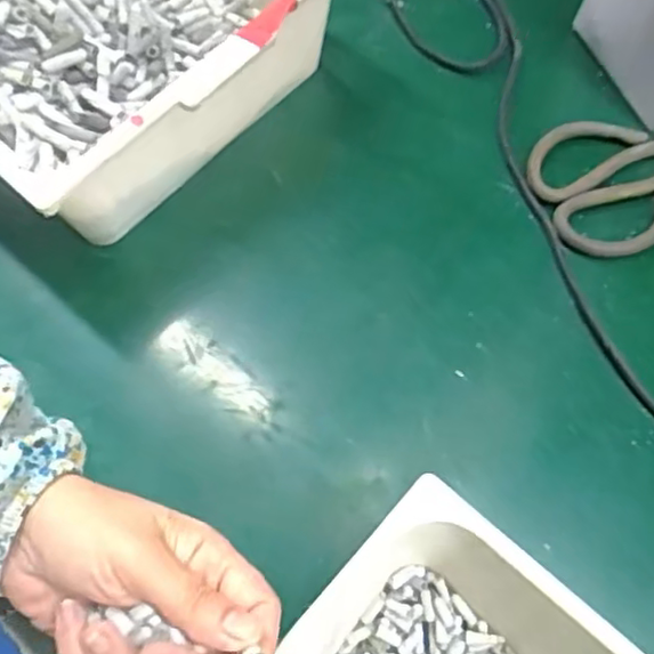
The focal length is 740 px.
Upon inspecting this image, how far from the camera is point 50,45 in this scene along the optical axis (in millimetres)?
520

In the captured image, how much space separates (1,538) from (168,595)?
0.07 meters

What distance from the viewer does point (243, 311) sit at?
522 millimetres

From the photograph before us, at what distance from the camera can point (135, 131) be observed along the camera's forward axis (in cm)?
43.1

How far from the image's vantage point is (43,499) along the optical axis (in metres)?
0.29

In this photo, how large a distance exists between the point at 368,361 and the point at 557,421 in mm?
131

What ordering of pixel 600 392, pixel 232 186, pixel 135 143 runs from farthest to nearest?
1. pixel 232 186
2. pixel 600 392
3. pixel 135 143

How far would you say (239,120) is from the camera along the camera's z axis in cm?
52.7

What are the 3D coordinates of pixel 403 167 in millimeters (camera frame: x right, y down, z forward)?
(58, -120, 554)

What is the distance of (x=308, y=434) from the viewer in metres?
0.48

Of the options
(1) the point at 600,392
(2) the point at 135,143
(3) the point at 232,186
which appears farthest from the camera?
(3) the point at 232,186

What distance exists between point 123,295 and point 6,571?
0.866 feet

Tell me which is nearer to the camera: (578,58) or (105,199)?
(105,199)

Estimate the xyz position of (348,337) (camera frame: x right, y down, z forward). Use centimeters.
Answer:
(1.5, 0.7, 51.1)

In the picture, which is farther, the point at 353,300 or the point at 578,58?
the point at 578,58

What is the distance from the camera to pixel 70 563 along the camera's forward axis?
0.28 m

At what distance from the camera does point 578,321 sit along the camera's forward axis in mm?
512

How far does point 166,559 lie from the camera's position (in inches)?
11.14

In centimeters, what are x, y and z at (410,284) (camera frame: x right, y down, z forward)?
(5.9, -3.0, 51.6)

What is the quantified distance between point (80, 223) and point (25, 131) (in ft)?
0.22

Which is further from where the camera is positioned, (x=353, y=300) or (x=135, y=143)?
(x=353, y=300)

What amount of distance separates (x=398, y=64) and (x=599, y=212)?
19.5cm

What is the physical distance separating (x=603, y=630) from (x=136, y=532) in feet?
0.69
